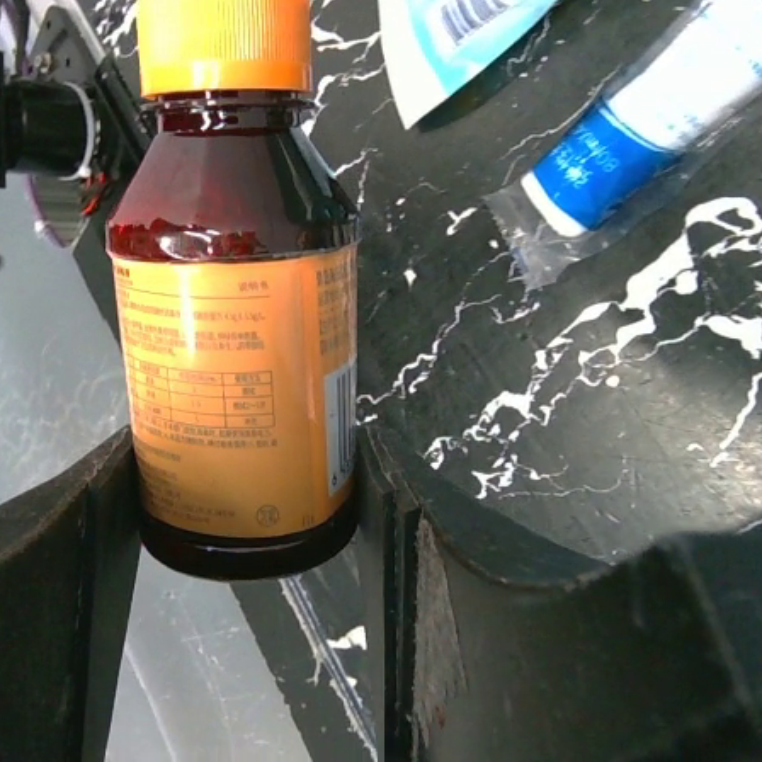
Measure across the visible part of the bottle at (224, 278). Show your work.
Physical size: about 4.1 cm
Edges: (114, 278), (356, 278)
Size in pixels = 356 - 114 = 242 px
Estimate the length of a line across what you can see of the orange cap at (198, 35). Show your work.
Physical size: about 2.7 cm
Edges: (139, 38), (309, 32)
Size in pixels = sqrt((309 - 139)^2 + (38 - 32)^2) = 170 px
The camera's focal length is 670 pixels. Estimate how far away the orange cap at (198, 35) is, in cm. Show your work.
Distance = focal length * physical size / size in pixels = 670 * 2.7 / 170 = 10.6 cm
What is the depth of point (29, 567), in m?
0.073
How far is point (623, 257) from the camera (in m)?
0.242
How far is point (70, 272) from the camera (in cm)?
51.6
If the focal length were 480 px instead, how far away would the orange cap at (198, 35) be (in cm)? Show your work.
Distance = focal length * physical size / size in pixels = 480 * 2.7 / 170 = 7.6 cm
